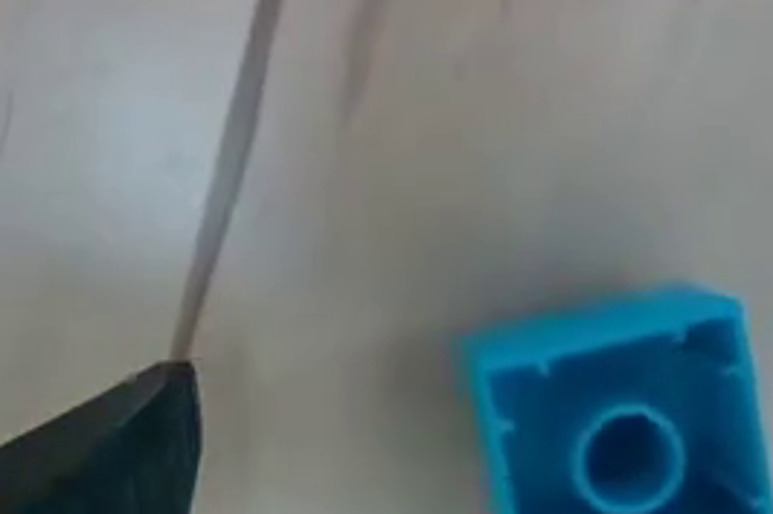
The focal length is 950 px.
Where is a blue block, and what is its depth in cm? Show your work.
Position in the image: (614, 387)
Edges: (491, 478), (759, 425)
Size in pixels = sqrt((759 - 491)**2 + (478 - 425)**2) = 273 px
Actual size ~ 3.2 cm
Depth = focal length * actual size / size in pixels = 950 * 3.2 / 273 = 11.1 cm
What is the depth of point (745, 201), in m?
0.132
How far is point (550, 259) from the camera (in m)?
0.129
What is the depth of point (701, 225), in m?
0.131
